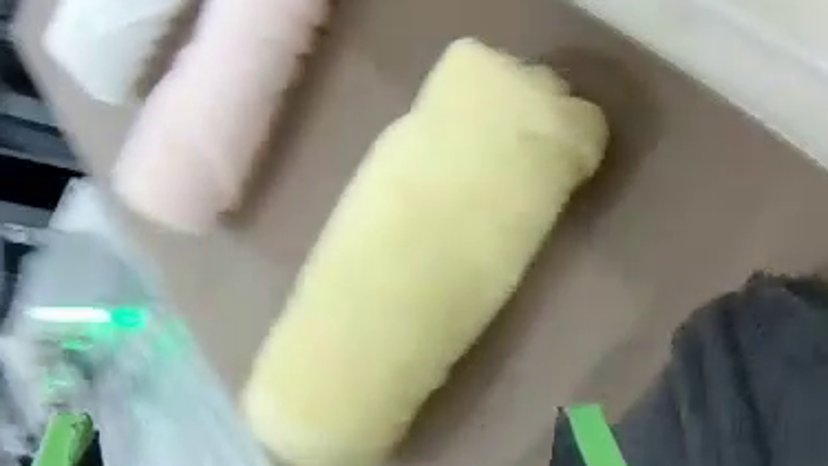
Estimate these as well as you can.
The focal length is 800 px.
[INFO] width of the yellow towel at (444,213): 8.2 cm
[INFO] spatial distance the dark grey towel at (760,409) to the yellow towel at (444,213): 14.8 cm
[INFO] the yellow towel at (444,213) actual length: 21.0 cm
